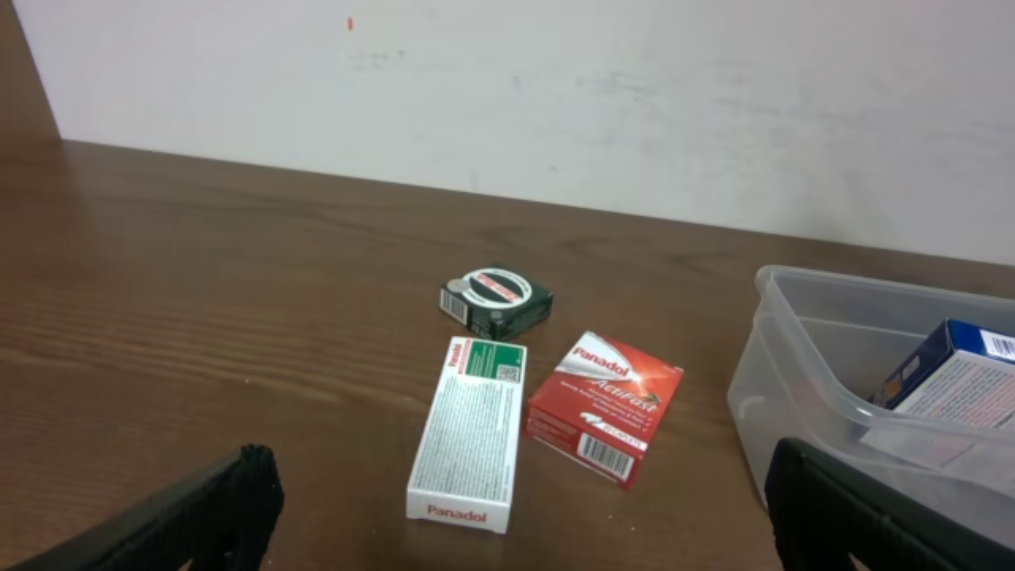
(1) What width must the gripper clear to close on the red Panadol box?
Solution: 6.7 centimeters.
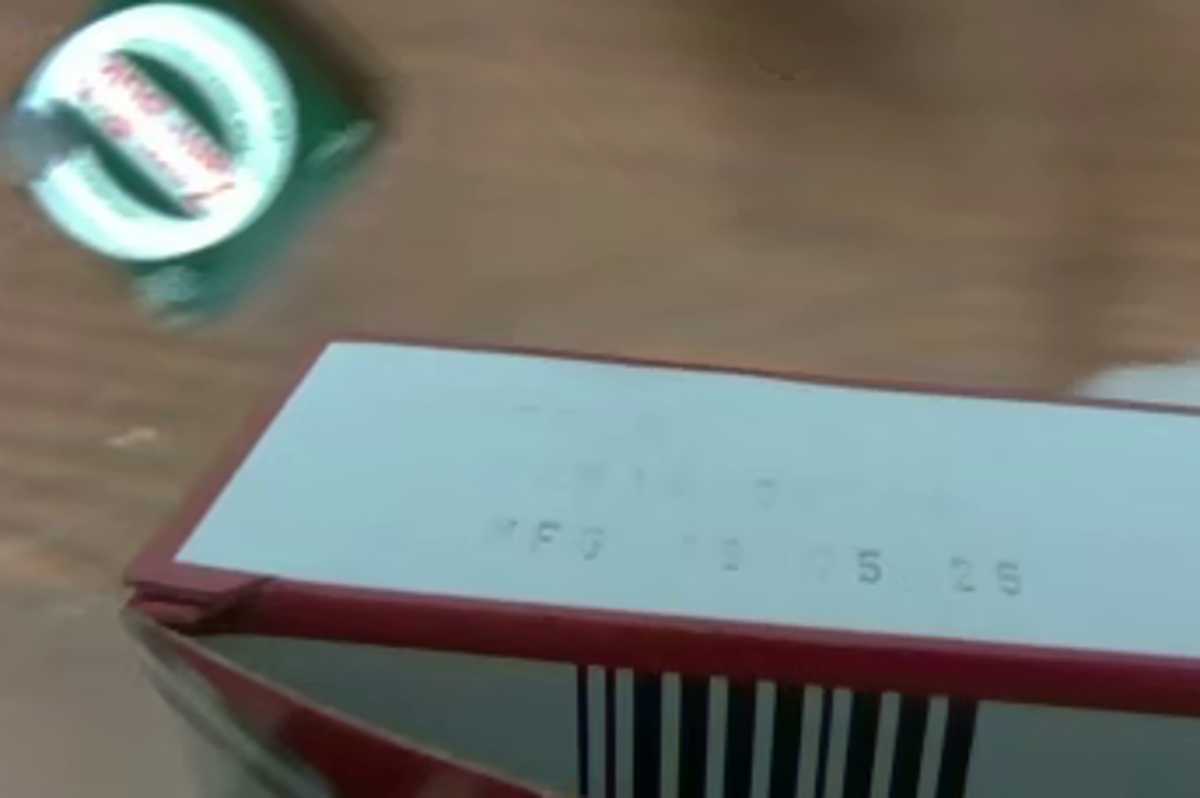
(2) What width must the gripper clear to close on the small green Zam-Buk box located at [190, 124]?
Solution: 7.6 centimeters.
